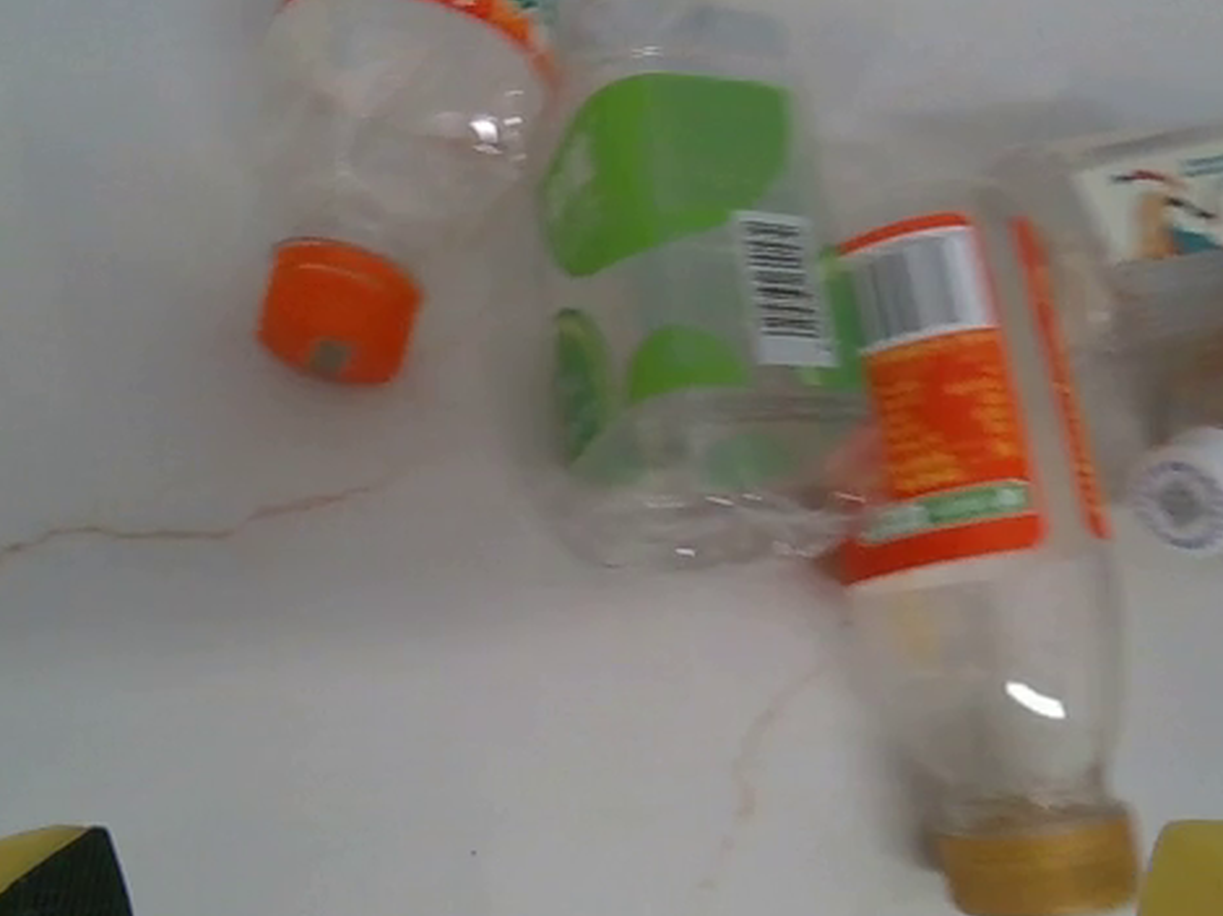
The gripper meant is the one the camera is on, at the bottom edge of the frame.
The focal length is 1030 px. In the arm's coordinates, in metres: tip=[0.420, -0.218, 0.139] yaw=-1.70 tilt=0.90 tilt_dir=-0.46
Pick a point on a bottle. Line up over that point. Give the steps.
Bottle: at (412, 35)
Where the gripper would land: (396, 898)
Error right in the image: about -0.019 m
Error up in the image: about 0.157 m
Image right, in the arm's axes = (cos(yaw), sin(yaw)) = (cos(-1.70), sin(-1.70)) = (-0.129, -0.992)
Image up, in the arm's axes = (-sin(yaw), cos(yaw)) = (0.992, -0.129)
Move = error right * image right + error up * image up = -0.019 * (-0.129, -0.992) + 0.157 * (0.992, -0.129) = (0.158, -0.001) m
Goal = tip + move = (0.420, -0.218) + (0.158, -0.001) = (0.578, -0.219) m
Distance to move = sqrt(0.158^2 + (-0.001)^2) = 0.158 m
Lined up to begin with (within 0.02 m)? 0.158 >= 0.02, so no
